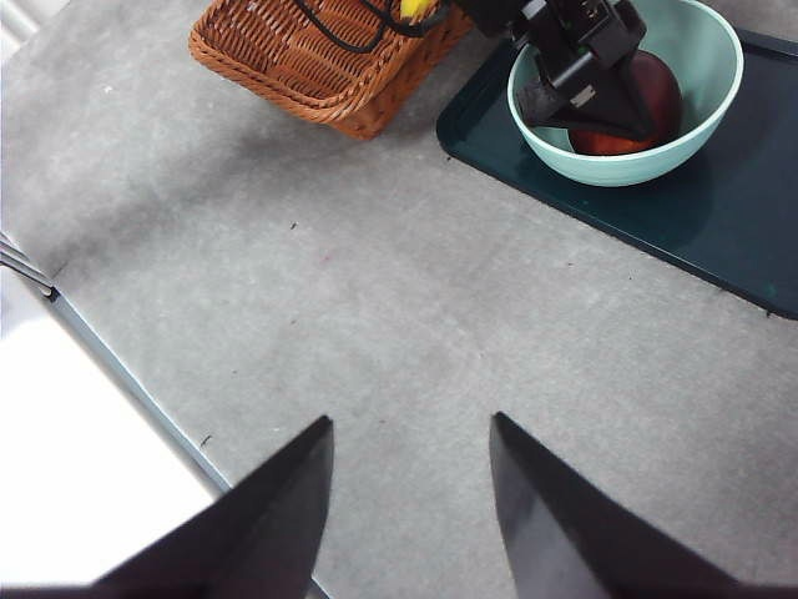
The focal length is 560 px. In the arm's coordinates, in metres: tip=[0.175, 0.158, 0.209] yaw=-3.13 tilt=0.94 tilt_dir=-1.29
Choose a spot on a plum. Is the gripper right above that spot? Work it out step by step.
Plum: at (658, 92)
Spot straight below the gripper: (535, 538)
Gap right in the picture ~ 0.094 m
Gap up in the picture ~ 0.208 m
Picture right, in the arm's axes = (cos(yaw), sin(yaw)) = (cos(-3.13), sin(-3.13)) = (-1.000, -0.012)
Picture up, in the arm's axes = (-sin(yaw), cos(yaw)) = (0.012, -1.000)
Move = gap right * picture right + gap up * picture up = 0.094 * (-1.000, -0.012) + 0.208 * (0.012, -1.000) = (-0.092, -0.209) m
New position = tip + move = (0.175, 0.158) + (-0.092, -0.209) = (0.083, -0.051) m
Length of the move = sqrt((-0.092)**2 + (-0.209)**2) = 0.228 m
Lined up (within 0.02 m)? 0.228 >= 0.02, so no
